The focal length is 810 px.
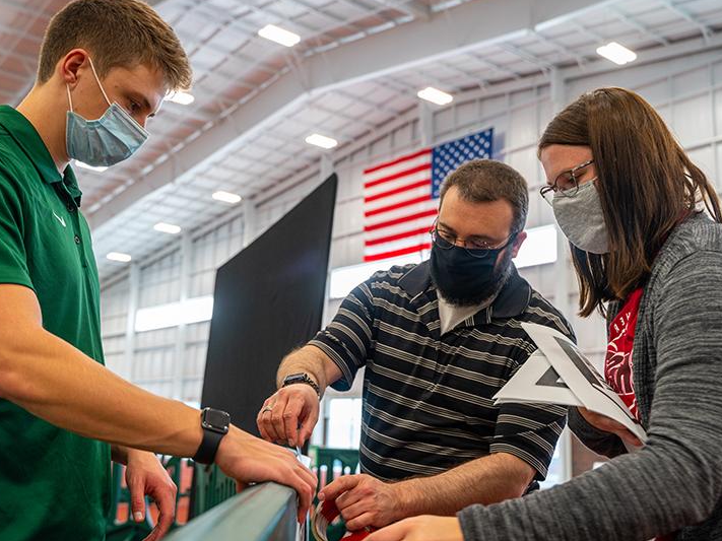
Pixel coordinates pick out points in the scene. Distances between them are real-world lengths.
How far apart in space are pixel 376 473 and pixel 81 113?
1201 mm

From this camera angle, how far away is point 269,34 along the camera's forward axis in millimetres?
14970

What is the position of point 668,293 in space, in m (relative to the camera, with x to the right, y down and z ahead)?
(0.45, 0.03, 1.20)

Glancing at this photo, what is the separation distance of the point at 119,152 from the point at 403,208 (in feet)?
52.1

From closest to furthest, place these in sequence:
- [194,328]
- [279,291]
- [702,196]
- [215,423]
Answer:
1. [215,423]
2. [702,196]
3. [279,291]
4. [194,328]

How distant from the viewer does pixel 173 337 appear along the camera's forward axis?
2645 centimetres

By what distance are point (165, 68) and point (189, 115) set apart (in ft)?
59.9

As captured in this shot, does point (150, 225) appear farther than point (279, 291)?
Yes

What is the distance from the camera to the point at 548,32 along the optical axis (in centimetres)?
1521

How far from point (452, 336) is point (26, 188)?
1.21 metres

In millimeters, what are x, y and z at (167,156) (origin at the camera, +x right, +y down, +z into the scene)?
(-5197, -3047, 21570)

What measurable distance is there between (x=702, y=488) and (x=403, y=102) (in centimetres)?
1885

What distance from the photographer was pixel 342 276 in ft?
65.8

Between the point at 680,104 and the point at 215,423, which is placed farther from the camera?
the point at 680,104

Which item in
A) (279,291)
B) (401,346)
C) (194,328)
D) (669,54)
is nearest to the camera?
(401,346)

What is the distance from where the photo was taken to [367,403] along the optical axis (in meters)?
2.30

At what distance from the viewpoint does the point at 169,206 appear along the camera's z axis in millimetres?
24442

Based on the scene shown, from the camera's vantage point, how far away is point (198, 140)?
20101mm

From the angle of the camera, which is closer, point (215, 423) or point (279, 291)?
point (215, 423)

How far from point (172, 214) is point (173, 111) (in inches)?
265

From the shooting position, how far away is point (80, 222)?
1.71 m

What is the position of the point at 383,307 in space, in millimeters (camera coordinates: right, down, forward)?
(63, 105, 2324)

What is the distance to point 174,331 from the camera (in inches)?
1040
